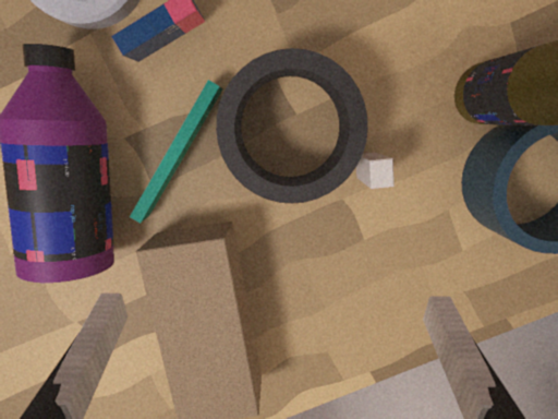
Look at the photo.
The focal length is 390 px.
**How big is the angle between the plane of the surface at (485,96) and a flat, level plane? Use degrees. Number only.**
90

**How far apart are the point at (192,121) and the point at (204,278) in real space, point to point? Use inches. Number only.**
4.5

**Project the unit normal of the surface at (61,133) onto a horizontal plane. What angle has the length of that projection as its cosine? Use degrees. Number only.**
55

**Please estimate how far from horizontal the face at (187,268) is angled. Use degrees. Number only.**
0

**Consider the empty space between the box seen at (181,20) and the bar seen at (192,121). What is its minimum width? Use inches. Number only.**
1.5

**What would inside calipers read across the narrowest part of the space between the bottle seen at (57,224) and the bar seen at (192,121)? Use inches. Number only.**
0.5

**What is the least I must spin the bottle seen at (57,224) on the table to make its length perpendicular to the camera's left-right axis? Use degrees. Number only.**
1

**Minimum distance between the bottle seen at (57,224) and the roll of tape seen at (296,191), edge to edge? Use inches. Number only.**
3.2

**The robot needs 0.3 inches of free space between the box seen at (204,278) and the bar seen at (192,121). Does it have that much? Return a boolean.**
True

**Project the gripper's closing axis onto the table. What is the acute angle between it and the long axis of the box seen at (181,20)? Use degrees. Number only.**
29

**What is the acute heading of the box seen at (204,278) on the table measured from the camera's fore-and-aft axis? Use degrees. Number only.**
10

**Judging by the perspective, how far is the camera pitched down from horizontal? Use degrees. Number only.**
77

